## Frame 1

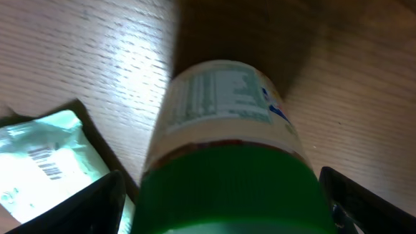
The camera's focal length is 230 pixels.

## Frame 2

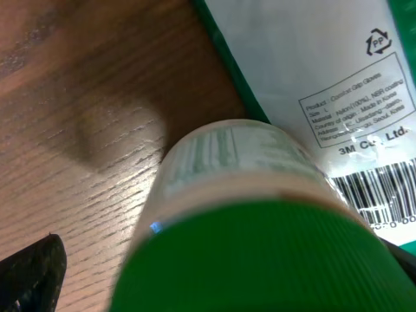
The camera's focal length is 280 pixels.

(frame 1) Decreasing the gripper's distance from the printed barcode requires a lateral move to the left.
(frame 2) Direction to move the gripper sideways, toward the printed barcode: right.
